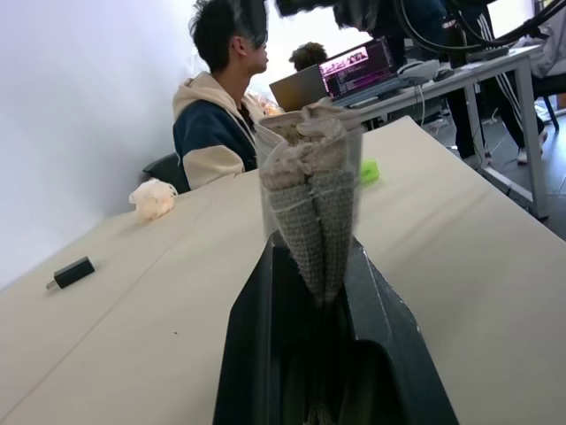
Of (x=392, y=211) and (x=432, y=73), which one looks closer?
(x=392, y=211)

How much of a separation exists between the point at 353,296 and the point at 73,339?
35.7 centimetres

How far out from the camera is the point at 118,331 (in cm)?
31.7

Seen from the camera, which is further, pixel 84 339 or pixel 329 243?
pixel 84 339

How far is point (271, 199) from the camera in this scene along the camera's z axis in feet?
0.21

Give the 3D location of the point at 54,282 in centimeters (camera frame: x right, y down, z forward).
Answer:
(-35.1, 10.1, 54.1)

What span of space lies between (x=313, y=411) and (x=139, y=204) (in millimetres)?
638

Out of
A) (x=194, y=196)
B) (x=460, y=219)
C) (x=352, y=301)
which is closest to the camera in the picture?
(x=352, y=301)

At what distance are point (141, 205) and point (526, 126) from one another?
1.37 meters

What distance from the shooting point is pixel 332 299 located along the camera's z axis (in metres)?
0.07

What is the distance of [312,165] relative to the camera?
63 mm

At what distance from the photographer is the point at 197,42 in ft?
3.14

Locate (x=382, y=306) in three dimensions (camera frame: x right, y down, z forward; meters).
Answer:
(0.018, 0.016, 0.062)

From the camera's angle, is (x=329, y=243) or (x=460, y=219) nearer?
(x=329, y=243)

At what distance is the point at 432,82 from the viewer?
1229 mm

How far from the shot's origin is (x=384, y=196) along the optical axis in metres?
0.38

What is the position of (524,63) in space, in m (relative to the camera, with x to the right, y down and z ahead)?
(0.842, -0.531, 1.188)

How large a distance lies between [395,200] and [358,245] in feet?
0.99

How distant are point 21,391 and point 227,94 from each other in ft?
2.71

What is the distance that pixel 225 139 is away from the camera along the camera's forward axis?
890 mm

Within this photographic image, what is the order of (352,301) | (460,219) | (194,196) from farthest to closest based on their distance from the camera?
(194,196) > (460,219) > (352,301)

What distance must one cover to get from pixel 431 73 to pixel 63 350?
4.378ft

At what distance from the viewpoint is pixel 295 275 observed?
0.219 ft
